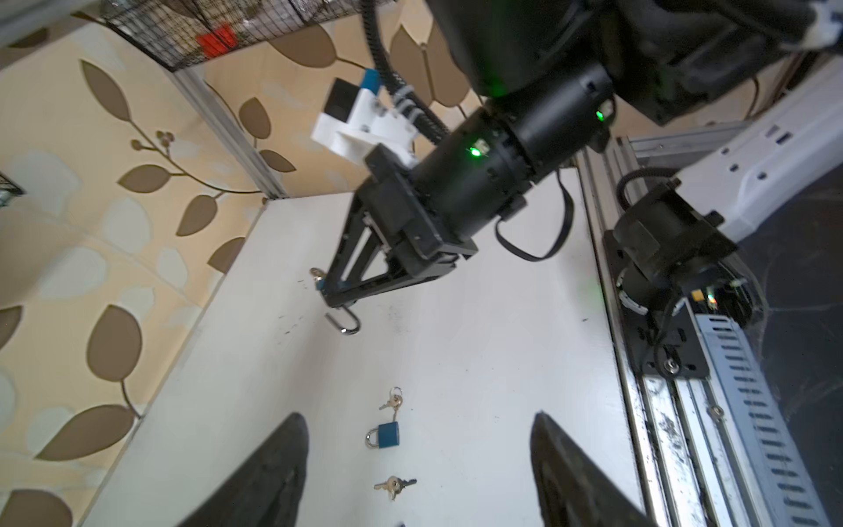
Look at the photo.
Q: With respect to the gripper, is the blue padlock located on the left or on the right?
A: left
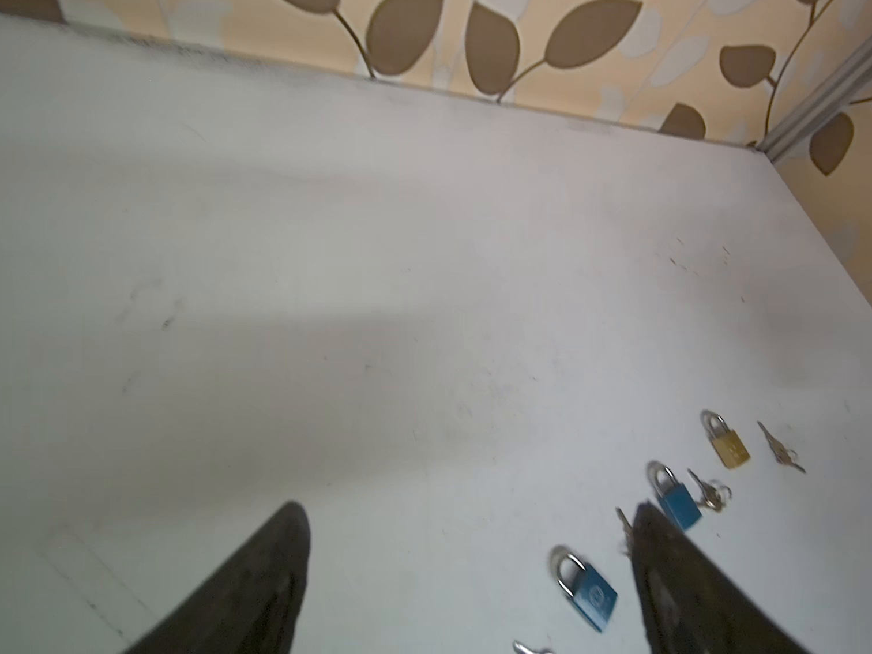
Q: With respect to the gripper, is the brass padlock located on the left or on the right?
A: right
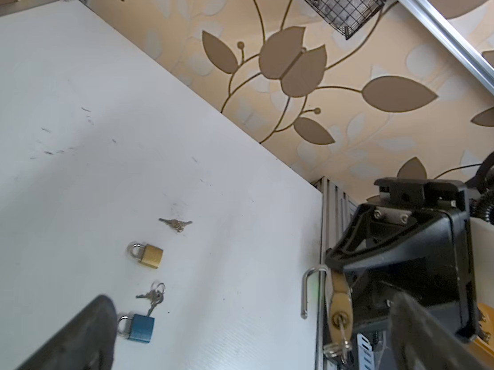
Q: With respect to the gripper, is the key at (174, 223) located on the left or on the right?
A: left
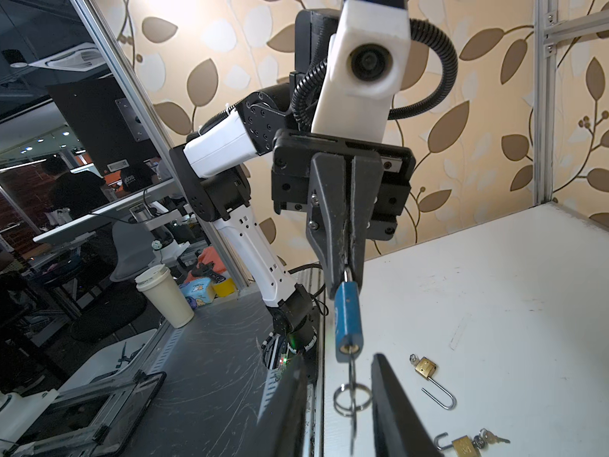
Q: With respect to the gripper, is the small silver key at (486, 433) located on the left or on the right?
A: right
